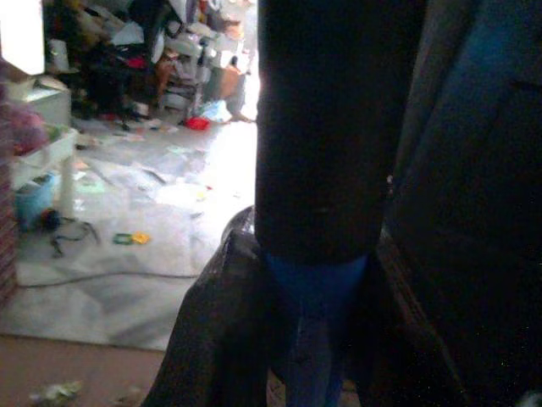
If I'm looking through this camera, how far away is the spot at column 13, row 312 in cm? 100 cm
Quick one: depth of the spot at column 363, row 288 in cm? 7 cm
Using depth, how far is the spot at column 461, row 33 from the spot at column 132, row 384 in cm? 114 cm
